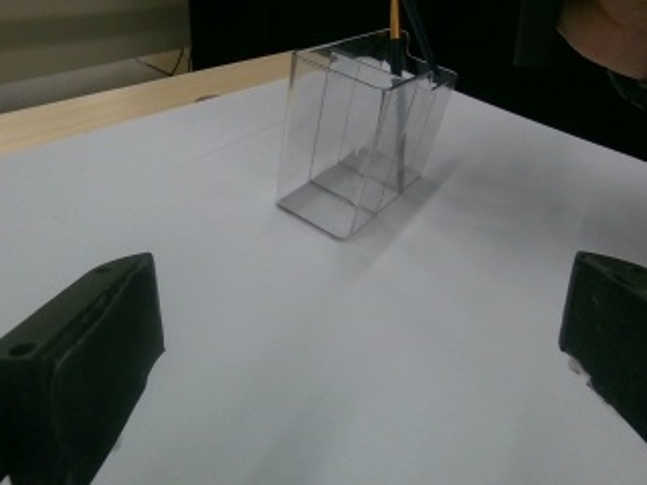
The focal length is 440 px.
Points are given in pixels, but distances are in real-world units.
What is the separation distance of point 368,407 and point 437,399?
0.112 ft

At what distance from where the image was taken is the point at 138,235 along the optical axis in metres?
0.254

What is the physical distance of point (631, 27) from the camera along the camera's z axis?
267 millimetres

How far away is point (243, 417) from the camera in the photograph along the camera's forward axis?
0.181 m

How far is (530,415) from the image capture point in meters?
0.206

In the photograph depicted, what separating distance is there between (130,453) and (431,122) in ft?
0.861

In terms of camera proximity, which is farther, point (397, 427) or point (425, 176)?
point (425, 176)

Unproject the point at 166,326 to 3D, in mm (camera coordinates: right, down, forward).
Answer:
(-75, 40, 209)

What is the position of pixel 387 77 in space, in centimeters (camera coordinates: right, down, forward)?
(4.3, -11.2, 29.9)

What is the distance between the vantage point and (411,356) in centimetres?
22.1

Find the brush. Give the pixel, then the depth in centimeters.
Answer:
[393,23], 31.4 centimeters

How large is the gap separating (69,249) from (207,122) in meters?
0.181

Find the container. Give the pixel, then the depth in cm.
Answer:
[356,142], 24.0 cm

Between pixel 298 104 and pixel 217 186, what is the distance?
93 mm

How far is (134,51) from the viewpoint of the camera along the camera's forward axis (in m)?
1.601

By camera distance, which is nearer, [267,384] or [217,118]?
[267,384]

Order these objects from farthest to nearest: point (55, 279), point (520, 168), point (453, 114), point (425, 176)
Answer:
1. point (453, 114)
2. point (520, 168)
3. point (425, 176)
4. point (55, 279)

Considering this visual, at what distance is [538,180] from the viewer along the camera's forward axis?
397 mm

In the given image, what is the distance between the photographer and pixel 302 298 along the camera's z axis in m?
0.238
